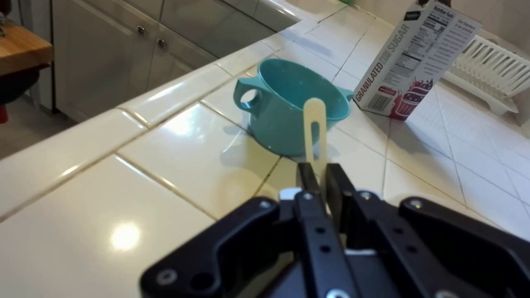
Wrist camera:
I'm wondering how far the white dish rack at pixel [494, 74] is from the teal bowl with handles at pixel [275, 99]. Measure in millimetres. Approx. 903 millimeters
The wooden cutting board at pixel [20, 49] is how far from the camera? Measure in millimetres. Approx. 430 millimeters
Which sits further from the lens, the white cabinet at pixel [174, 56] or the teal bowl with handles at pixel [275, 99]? The white cabinet
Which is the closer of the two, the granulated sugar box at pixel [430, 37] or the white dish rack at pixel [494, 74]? The granulated sugar box
